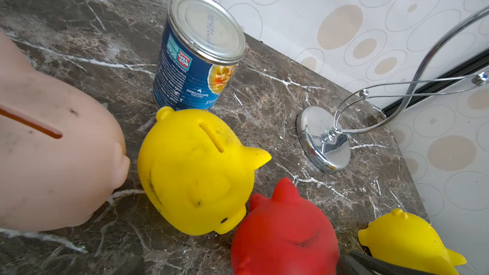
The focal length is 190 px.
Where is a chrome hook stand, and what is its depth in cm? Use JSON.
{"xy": [322, 136], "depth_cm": 39.4}
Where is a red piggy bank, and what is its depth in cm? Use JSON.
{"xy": [284, 245], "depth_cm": 16.7}
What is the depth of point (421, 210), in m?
0.55
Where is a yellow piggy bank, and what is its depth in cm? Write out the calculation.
Pixel: (198, 166)
Opposite edges: (141, 145), (248, 197)
Apparent size = sqrt((248 - 141)**2 + (197 - 145)**2) = 119 px
Actual size ~ 9.7 cm
Depth = focal length * actual size / apparent size = 190 * 9.7 / 119 = 15.5 cm
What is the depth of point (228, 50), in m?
0.20
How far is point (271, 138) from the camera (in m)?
0.35
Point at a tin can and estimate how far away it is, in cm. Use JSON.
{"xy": [202, 50], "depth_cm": 18.0}
